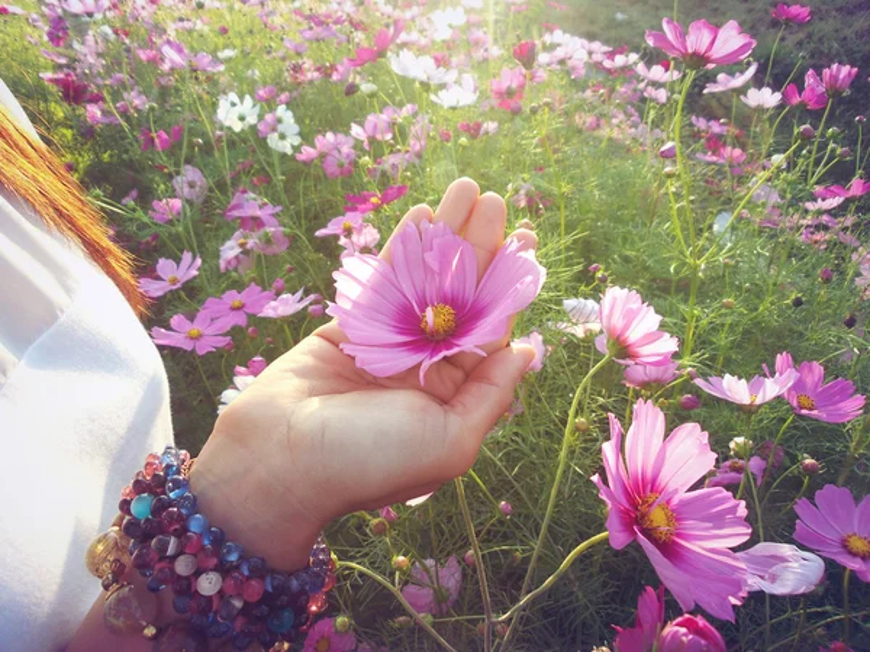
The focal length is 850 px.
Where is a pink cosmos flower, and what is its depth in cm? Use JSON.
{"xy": [673, 510], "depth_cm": 27.1}
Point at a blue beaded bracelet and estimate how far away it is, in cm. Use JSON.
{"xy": [215, 562], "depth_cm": 27.5}
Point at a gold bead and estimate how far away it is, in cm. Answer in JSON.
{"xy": [129, 609], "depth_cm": 27.3}
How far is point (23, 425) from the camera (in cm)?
28.2
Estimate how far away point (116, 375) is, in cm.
32.0
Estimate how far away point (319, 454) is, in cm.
27.6
